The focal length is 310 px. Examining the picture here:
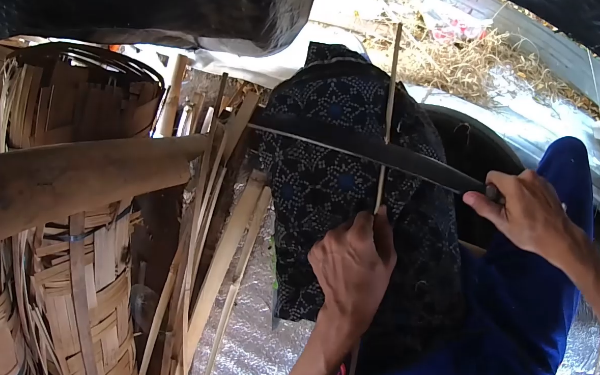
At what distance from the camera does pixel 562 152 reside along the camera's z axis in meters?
0.395

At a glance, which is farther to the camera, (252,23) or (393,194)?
(252,23)

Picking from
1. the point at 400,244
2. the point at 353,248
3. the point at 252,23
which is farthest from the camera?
the point at 252,23

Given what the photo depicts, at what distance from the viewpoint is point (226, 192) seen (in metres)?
0.526

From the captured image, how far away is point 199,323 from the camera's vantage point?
56.6 cm

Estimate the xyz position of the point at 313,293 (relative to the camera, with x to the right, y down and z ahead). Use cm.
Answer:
(1.3, 12.2, 34.6)

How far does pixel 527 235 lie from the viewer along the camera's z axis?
0.873ft

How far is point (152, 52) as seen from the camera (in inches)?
47.41

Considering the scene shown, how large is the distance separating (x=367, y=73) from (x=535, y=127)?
768 mm

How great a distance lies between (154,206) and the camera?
2.058ft

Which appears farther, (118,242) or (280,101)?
(118,242)

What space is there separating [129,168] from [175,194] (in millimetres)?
244

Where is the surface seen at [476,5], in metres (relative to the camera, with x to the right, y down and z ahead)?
(0.547, -0.613, 0.780)

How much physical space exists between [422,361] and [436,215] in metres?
0.169

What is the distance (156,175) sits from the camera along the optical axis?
42.1 cm

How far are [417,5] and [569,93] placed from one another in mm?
634

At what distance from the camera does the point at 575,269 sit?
22.1cm

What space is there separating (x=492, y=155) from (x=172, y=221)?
678 mm

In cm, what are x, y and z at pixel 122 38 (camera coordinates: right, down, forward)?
(-55.4, -43.4, 74.8)

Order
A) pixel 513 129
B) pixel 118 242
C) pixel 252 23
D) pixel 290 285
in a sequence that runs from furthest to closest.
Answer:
pixel 513 129 > pixel 252 23 > pixel 118 242 > pixel 290 285

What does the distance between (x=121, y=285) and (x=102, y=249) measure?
4.55 inches

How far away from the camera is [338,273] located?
297 mm
